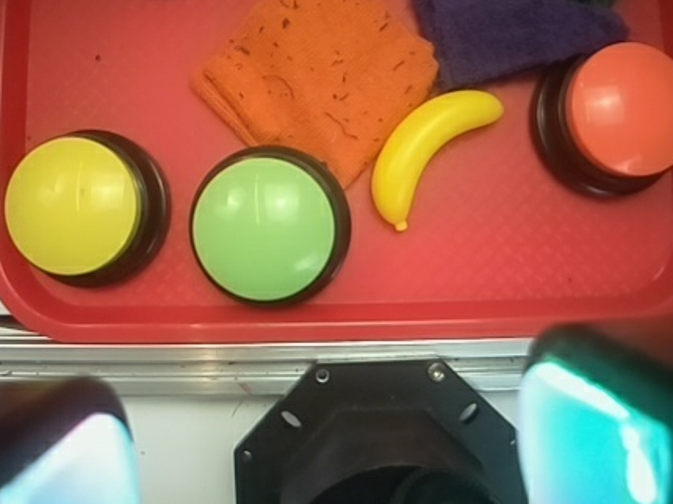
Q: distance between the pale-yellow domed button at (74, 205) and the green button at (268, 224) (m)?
0.098 m
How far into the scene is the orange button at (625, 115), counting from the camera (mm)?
258 mm
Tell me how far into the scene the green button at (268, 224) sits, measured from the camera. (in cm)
25.4 cm
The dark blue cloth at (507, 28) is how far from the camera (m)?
0.276 m
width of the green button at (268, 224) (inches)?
3.1 in
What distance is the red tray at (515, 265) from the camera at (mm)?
289 mm
